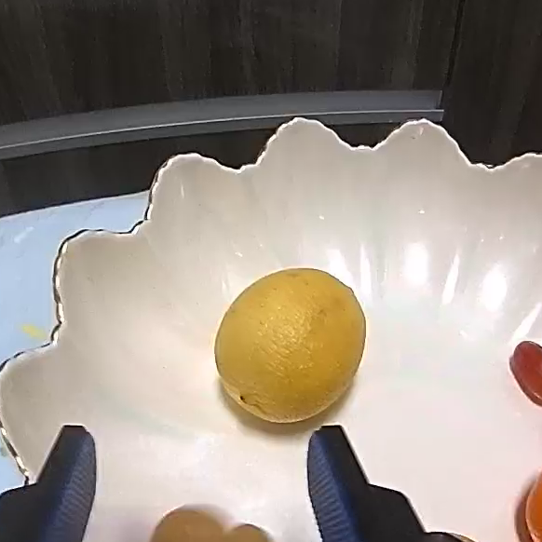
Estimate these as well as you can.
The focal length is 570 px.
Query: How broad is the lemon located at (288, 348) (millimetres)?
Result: ~52 mm
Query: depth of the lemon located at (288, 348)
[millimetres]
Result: ~192 mm
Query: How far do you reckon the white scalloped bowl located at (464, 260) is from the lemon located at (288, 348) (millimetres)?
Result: ~118 mm
